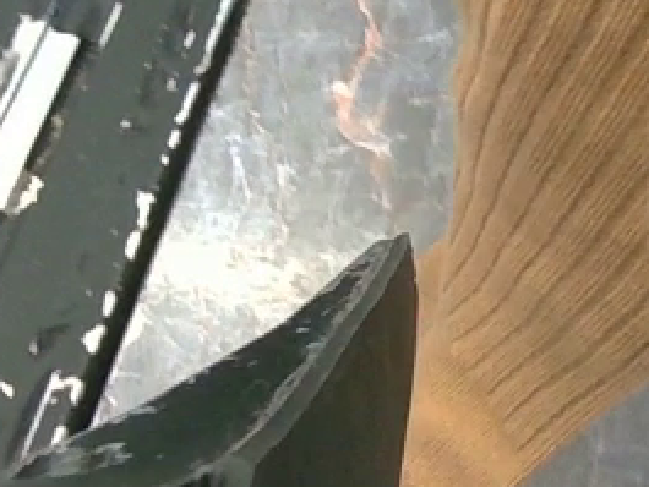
How far into the scene is point <197, 250>, counting from the camera in metres? Just the number.
0.378

What distance separates point <500, 165> from the camera in metres? Just the number.
0.159

Compare the depth of point <35, 424> and point <606, 216>; which is closer to the camera?
point <606, 216>

In this photo, does point <162, 353> lie less than 0.3 meters from the point the shot was taken from?
no

